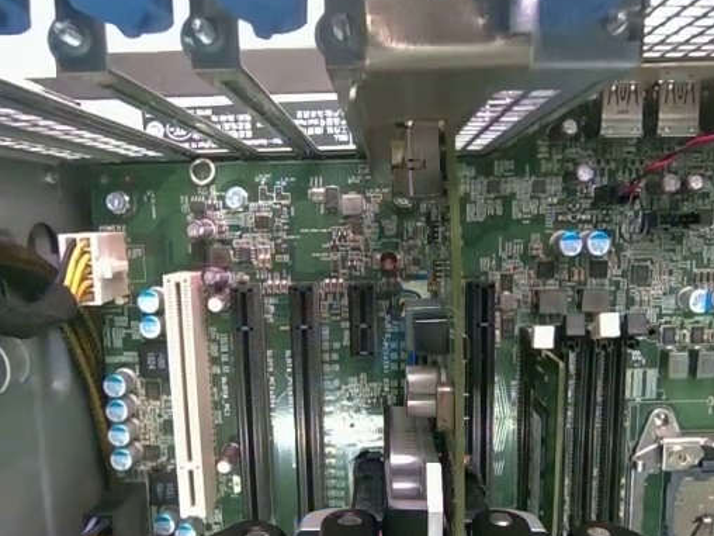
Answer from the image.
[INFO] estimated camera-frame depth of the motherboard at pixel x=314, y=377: 19.9 cm
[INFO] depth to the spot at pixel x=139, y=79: 9.8 cm
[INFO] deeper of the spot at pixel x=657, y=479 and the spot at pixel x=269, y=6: the spot at pixel x=657, y=479
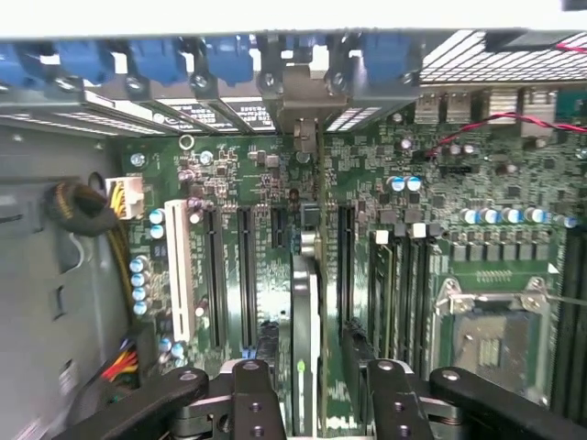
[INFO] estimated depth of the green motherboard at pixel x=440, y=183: 22.0 cm
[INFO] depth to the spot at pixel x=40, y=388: 15.8 cm
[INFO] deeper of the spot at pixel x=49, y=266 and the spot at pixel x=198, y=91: the spot at pixel x=49, y=266
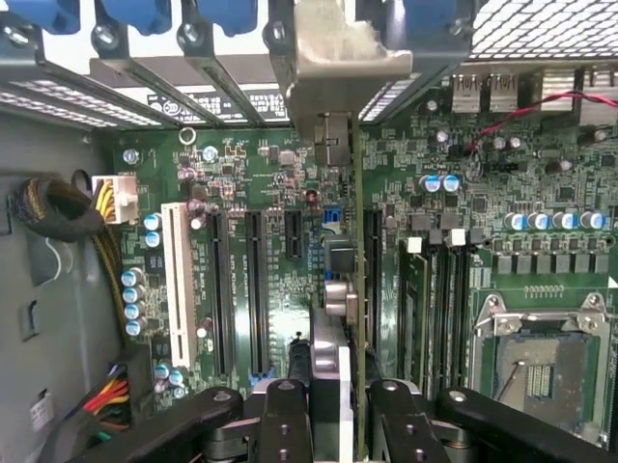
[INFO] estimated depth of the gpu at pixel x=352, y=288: 12.4 cm
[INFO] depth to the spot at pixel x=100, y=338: 19.6 cm
